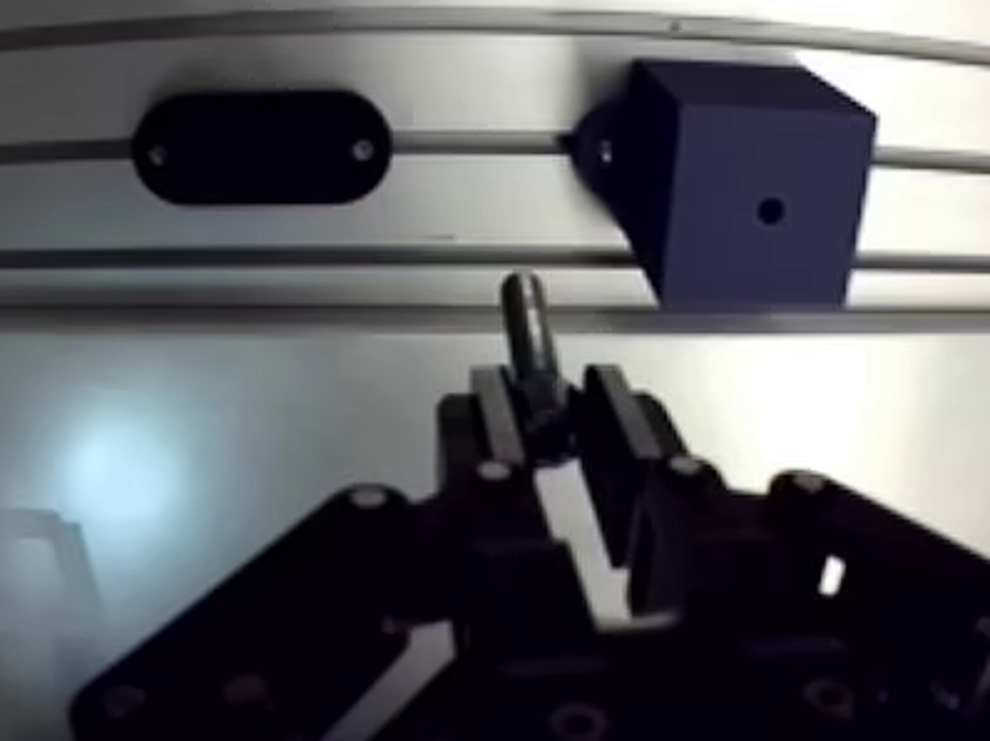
1. Is the dark blue cube-shaped block seen at [730, 145] on the right-hand or left-hand side of the black oval fixture in this picture?
Right.
2. Is the black oval fixture too wide for gripper fingers that max out at 0.02 m?
Yep.
